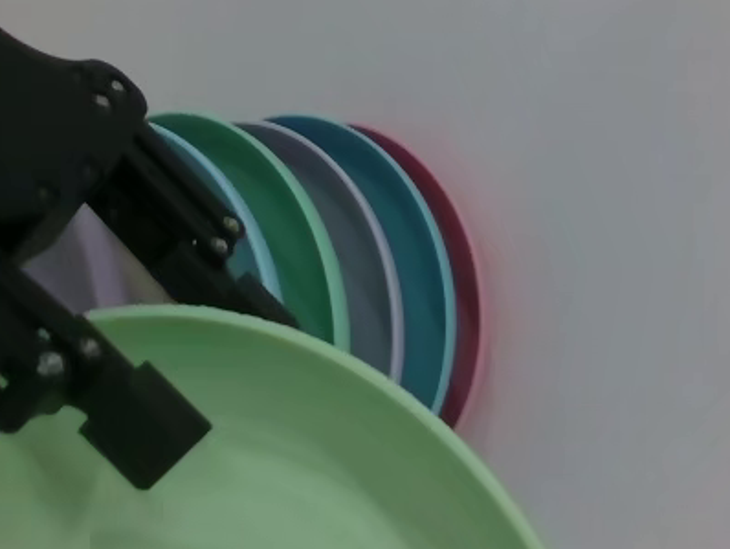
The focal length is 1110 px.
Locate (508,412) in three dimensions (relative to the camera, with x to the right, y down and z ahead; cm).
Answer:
(6.7, 6.4, 52.4)

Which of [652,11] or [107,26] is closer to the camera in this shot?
[652,11]

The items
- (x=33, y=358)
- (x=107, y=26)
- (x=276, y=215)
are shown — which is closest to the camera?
(x=33, y=358)

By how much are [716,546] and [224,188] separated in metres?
0.251

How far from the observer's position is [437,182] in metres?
0.513

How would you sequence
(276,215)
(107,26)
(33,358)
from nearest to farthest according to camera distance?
(33,358), (276,215), (107,26)

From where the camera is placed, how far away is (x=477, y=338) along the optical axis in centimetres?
50.5

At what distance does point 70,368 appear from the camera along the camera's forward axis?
21.7 cm

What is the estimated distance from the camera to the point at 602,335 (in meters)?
0.490

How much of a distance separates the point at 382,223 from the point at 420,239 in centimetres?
1.9

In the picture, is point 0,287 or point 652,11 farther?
point 652,11

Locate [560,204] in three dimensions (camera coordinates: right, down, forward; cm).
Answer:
(8.7, -3.1, 49.5)

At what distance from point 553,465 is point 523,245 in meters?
0.102

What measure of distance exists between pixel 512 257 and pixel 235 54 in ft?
0.644

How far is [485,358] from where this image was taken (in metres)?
0.527

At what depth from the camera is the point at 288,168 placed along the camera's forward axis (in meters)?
0.467

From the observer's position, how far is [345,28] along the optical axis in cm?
55.1

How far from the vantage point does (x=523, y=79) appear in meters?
0.498

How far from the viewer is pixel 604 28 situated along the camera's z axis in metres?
0.473

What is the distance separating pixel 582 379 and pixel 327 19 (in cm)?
21.8

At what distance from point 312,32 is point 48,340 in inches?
14.81

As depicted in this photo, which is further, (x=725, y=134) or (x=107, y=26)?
(x=107, y=26)

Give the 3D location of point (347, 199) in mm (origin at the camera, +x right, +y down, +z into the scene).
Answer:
(-7, -31, 463)
